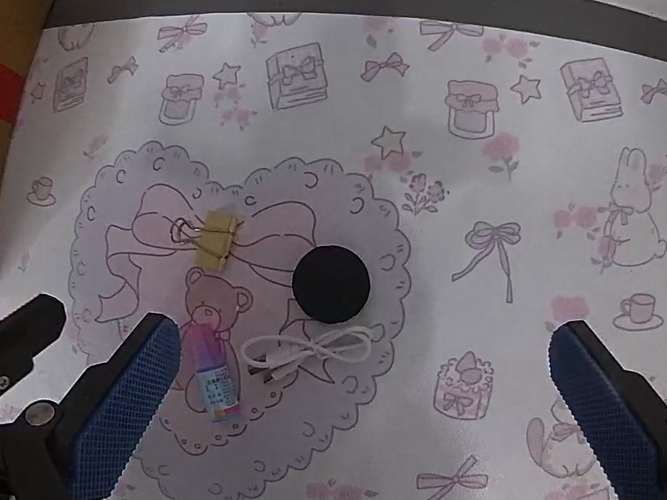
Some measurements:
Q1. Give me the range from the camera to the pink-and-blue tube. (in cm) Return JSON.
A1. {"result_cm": 20.8}

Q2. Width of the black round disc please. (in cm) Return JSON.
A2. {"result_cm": 4.0}

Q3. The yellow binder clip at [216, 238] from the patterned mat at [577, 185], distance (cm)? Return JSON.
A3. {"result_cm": 20.1}

